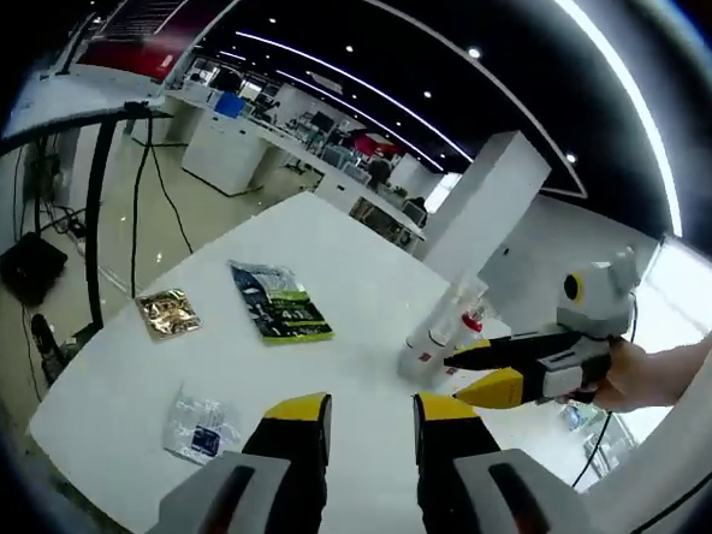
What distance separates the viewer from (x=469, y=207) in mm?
2611

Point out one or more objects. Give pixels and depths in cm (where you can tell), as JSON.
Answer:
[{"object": "green band", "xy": [282, 302]}, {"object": "small gold sachet", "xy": [167, 312], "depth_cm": 21.5}]

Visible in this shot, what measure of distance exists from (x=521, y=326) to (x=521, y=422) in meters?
2.62

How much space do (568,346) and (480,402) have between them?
9.5cm

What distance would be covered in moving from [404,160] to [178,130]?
425.4 cm

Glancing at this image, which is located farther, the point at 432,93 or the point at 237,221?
the point at 432,93

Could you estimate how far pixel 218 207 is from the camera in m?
2.12

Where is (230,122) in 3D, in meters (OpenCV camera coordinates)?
(-1.295, -1.485, 2.059)

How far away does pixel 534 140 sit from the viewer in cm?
233.1

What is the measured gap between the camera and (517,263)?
3.02 m

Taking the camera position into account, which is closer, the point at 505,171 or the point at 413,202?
the point at 505,171

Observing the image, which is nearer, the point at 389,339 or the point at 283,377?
the point at 283,377

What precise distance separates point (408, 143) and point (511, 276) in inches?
142.55

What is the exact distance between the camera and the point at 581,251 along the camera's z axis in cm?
213.4

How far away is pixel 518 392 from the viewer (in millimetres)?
130

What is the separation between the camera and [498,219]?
263.5 cm

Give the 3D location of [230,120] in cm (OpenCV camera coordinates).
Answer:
(-129.7, -149.9, 205.6)

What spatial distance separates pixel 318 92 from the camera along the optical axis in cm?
478.5
